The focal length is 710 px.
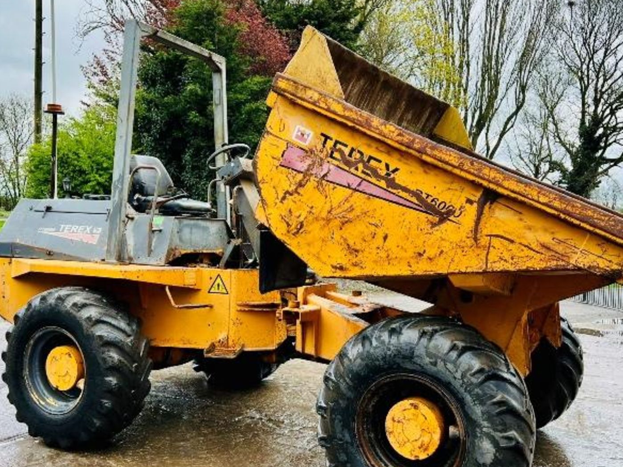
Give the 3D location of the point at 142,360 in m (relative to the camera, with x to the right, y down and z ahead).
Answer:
(-1.04, 0.78, 4.34)

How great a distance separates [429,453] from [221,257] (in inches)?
86.7

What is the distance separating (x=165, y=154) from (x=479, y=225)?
11111 millimetres

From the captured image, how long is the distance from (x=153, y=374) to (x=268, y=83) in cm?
984

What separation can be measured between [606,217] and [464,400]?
3.24ft

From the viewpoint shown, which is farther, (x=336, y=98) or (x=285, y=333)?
(x=285, y=333)

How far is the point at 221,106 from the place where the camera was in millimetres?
5630

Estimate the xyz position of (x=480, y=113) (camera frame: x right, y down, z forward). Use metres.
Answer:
(6.20, -4.38, 25.78)

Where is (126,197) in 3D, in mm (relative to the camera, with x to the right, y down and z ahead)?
(-1193, -232, 4615)

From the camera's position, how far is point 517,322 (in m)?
3.63

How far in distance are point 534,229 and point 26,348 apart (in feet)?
10.9

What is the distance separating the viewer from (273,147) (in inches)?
139

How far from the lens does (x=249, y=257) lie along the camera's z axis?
15.7 feet

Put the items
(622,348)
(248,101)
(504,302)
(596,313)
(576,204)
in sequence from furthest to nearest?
1. (248,101)
2. (596,313)
3. (622,348)
4. (504,302)
5. (576,204)

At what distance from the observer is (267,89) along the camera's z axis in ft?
50.4

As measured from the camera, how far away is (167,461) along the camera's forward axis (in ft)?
14.0

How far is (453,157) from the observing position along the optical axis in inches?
121

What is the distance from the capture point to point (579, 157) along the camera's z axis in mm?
27249

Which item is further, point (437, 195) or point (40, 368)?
point (40, 368)

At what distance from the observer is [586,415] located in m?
5.47

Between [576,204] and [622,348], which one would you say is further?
[622,348]

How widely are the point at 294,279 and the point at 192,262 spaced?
89 cm

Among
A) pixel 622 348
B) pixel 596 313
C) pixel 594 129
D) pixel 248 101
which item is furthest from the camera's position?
pixel 594 129
